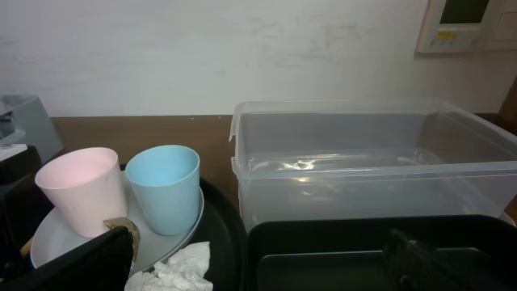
**Taking leftward in the camera view as positive, is the sideways position of the light-blue cup minus that of the gripper negative or positive?**
Positive

**A vertical line starts at the photo's centre and slides sideways. To reach a side edge without ever crossing the light-blue cup, which way should it slide, left or right?**
Right

